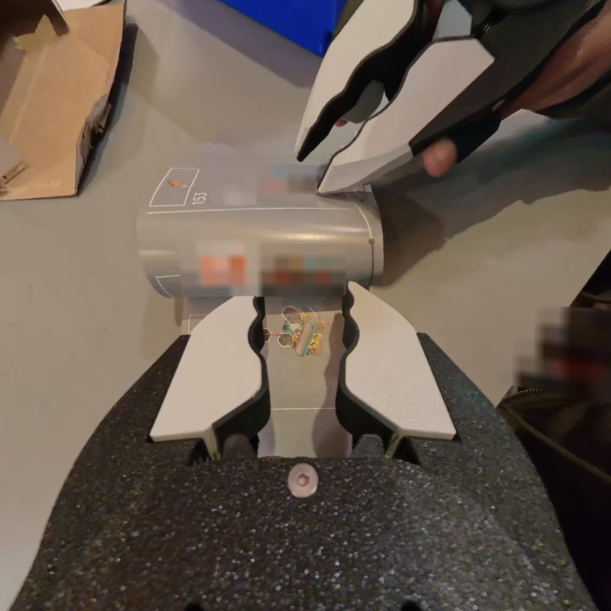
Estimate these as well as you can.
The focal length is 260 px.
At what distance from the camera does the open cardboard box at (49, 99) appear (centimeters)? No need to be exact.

approx. 25 cm

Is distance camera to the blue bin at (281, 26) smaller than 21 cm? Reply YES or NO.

NO

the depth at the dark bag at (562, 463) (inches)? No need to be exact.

approx. 8 in

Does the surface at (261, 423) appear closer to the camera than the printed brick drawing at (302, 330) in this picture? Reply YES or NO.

YES

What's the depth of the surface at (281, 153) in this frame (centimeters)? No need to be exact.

approx. 22 cm

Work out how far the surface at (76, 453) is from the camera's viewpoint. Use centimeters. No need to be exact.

approx. 15 cm

